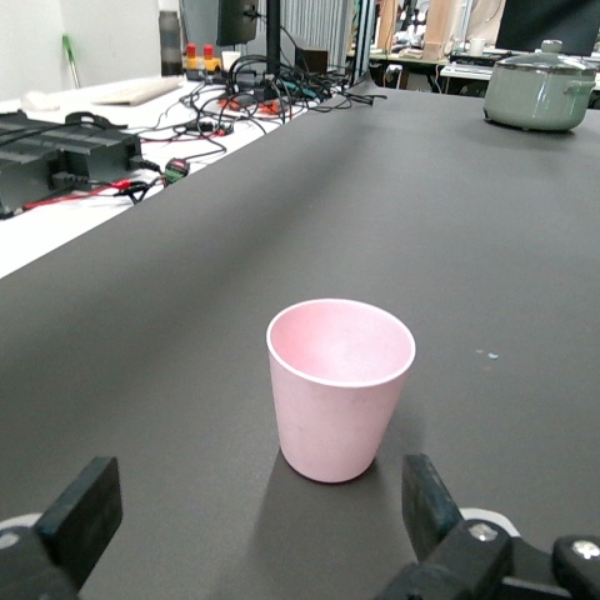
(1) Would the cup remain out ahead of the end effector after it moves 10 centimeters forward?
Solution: No.
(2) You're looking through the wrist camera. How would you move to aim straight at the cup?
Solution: Right 3.1 centimeters, up 2.0 centimeters.
